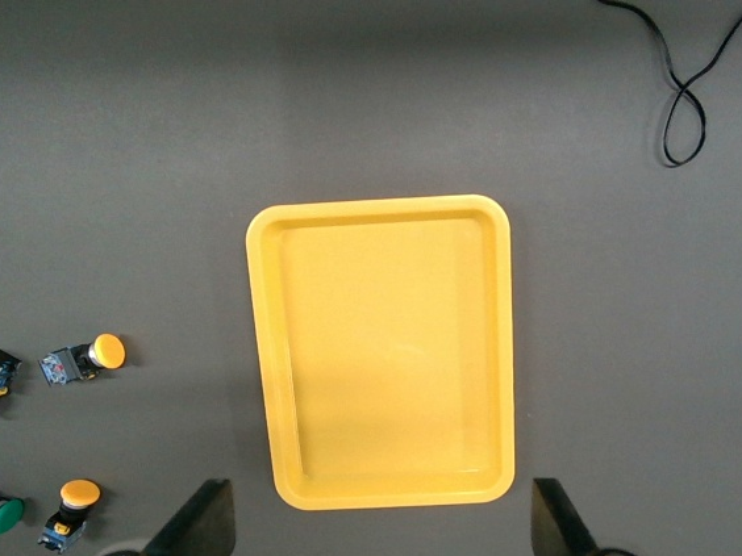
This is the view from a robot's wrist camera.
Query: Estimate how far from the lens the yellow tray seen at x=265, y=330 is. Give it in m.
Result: Around 0.528 m.
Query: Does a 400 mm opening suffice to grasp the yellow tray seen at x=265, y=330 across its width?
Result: Yes
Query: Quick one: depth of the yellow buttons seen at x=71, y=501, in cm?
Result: Depth: 57.1 cm.
